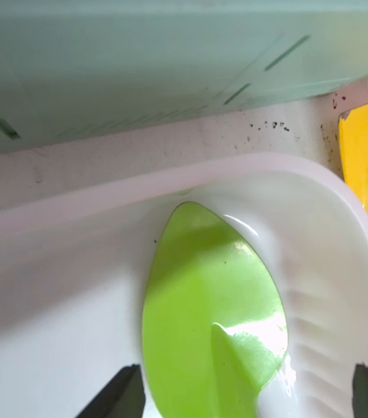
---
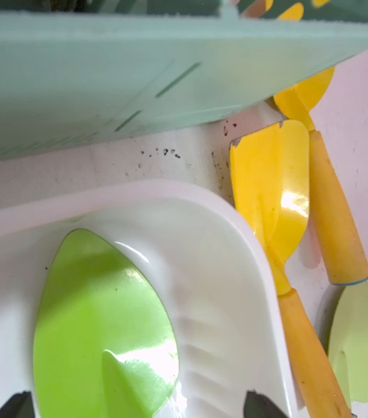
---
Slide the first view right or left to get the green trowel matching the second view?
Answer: Left
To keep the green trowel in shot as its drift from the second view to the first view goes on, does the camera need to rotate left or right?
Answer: Right
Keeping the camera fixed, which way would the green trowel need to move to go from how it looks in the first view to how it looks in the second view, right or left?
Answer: Left
